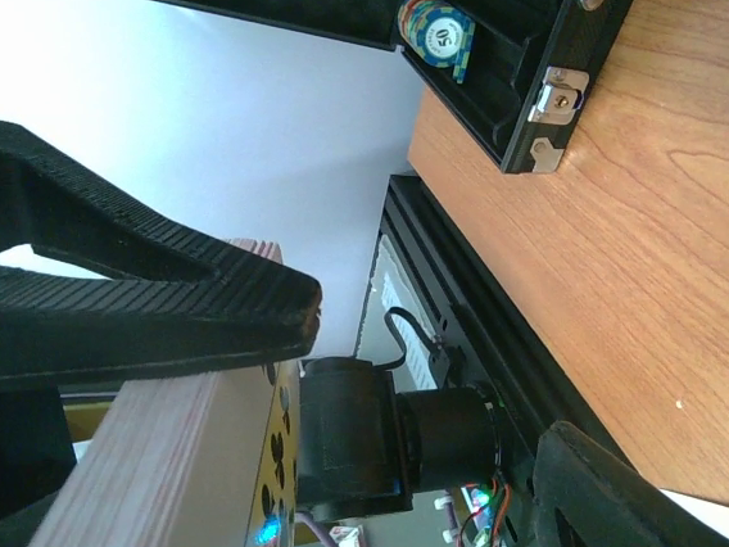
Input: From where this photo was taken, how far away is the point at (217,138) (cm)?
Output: 48.7 centimetres
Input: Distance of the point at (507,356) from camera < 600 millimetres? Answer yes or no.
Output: Yes
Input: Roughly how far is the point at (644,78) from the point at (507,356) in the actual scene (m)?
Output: 0.179 metres
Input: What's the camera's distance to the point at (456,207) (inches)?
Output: 15.3 inches
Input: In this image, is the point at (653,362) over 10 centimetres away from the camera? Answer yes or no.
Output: Yes
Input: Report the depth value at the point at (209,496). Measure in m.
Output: 0.056 metres
